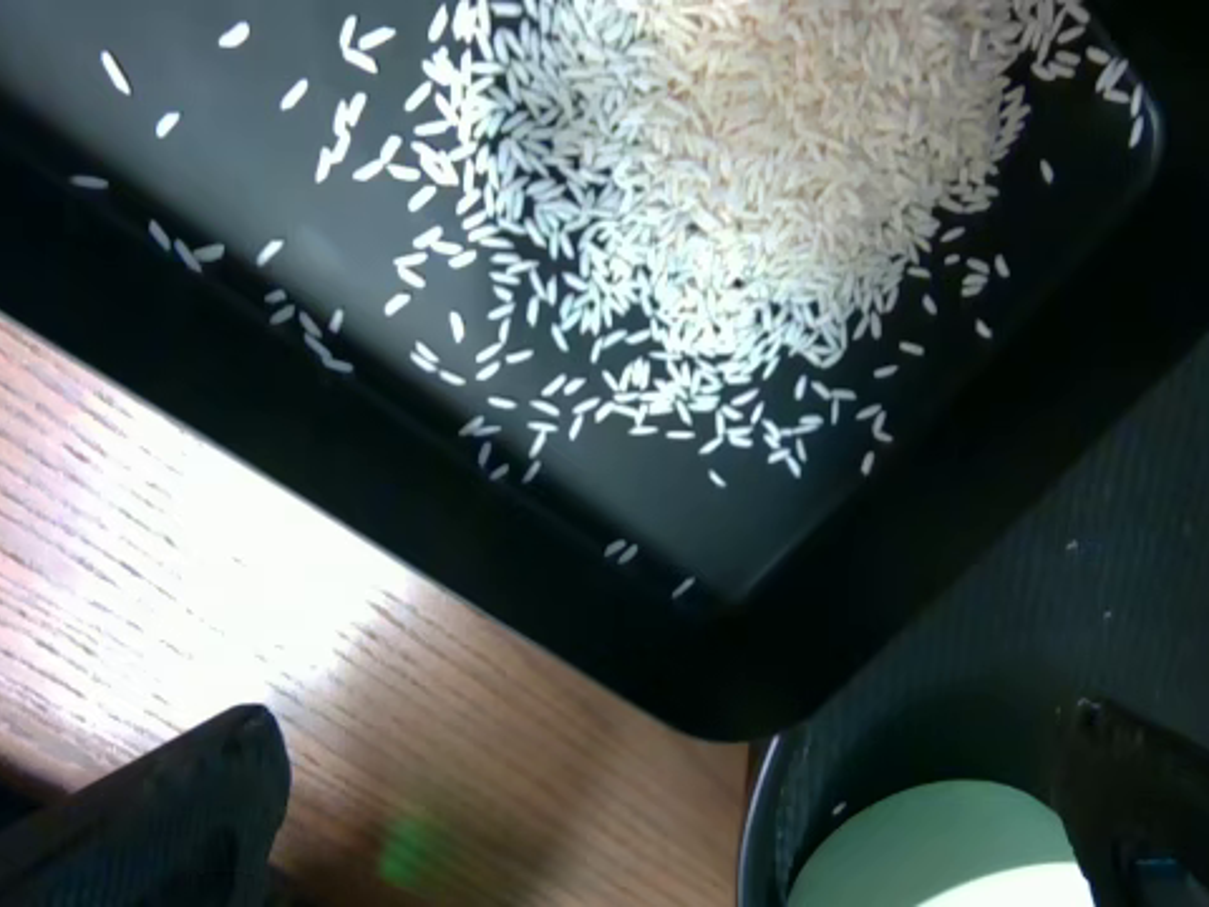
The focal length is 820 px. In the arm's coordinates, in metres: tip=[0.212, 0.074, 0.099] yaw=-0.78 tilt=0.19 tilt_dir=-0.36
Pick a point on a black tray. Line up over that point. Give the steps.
Black tray: at (1162, 225)
Spot straight below the gripper: (590, 430)
Gap right in the picture ≈ 0.133 m
Gap up in the picture ≈ 0.047 m
Picture right, in the arm's axes = (cos(yaw), sin(yaw)) = (cos(-0.78), sin(-0.78)) = (0.711, -0.703)
Picture up, in the arm's axes = (-sin(yaw), cos(yaw)) = (0.703, 0.711)
Move = gap right × picture right + gap up × picture up = 0.133 × (0.711, -0.703) + 0.047 × (0.703, 0.711) = (0.128, -0.060) m
Goal = tip + move = (0.212, 0.074) + (0.128, -0.060) = (0.340, 0.014) m
Length of the move = √(0.128² + (-0.060)²) = 0.141 m
Lined up before the move (within 0.02 m)? 0.141 ≥ 0.02, so no
